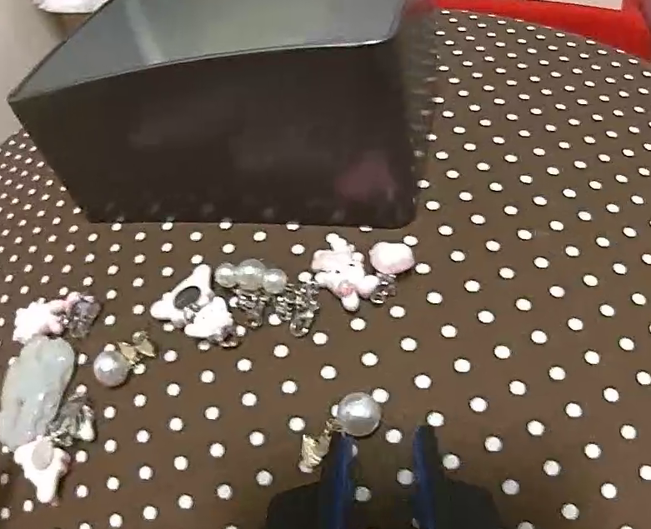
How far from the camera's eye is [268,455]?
13.2 centimetres

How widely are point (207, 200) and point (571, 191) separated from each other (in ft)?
0.429

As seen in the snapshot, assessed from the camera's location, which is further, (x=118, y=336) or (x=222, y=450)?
(x=118, y=336)

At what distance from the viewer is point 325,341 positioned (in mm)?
152

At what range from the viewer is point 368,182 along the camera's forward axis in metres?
0.159

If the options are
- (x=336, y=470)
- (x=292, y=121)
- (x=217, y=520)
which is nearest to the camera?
(x=336, y=470)

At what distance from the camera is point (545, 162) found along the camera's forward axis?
0.592 ft

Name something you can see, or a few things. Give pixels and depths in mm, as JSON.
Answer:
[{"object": "pearl earring", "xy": [361, 414], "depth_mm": 131}, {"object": "pale jade pendant", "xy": [32, 391], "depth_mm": 154}, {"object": "red bench", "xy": [523, 9], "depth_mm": 1032}, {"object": "grey metal box", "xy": [254, 138], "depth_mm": 155}]

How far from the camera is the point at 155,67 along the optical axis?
5.45 inches

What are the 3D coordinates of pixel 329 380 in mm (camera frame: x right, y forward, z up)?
(1, 143, -32)

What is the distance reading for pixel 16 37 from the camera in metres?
0.793

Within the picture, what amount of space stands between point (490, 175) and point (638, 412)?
0.100 m

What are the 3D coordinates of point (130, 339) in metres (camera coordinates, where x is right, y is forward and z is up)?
(-0.067, 0.167, -0.024)

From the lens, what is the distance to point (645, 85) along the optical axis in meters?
0.203

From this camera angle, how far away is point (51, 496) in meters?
0.130

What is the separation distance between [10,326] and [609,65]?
30.0 cm

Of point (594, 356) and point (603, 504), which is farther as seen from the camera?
point (594, 356)

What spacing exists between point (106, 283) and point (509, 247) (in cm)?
14.7
